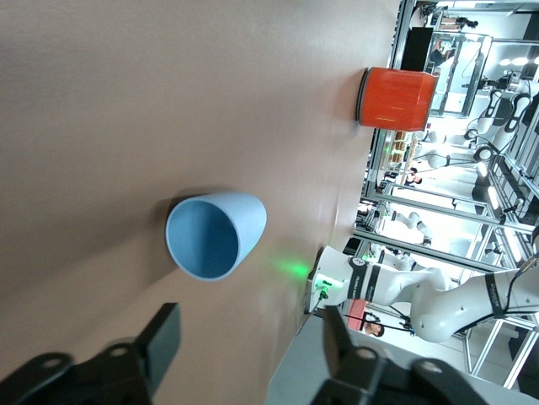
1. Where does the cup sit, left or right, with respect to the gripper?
left
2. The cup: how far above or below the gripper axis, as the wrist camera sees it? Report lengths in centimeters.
up 1.1
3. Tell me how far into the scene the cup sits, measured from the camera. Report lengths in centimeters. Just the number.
36.8
